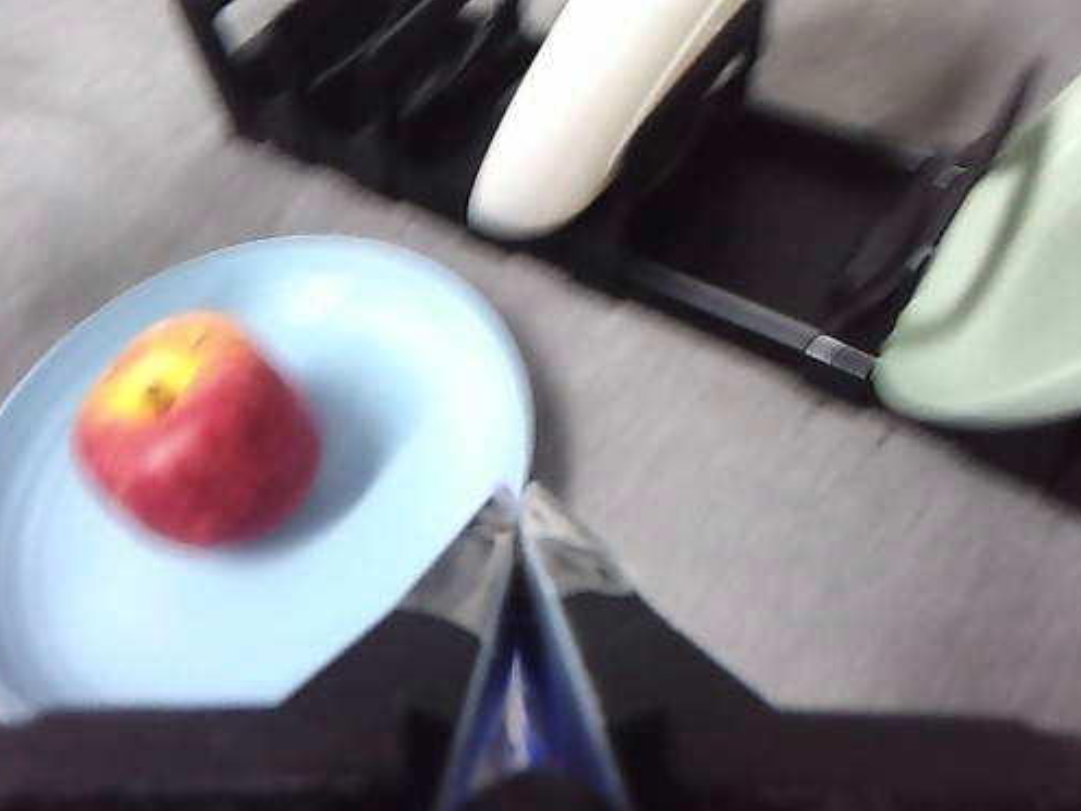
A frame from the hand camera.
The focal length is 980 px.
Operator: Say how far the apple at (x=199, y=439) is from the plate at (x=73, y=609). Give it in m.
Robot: 0.094 m
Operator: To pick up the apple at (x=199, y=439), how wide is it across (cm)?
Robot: 7.4 cm
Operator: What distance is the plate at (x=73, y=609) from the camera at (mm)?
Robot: 333 mm
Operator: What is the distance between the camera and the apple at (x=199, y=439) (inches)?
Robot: 11.4 in
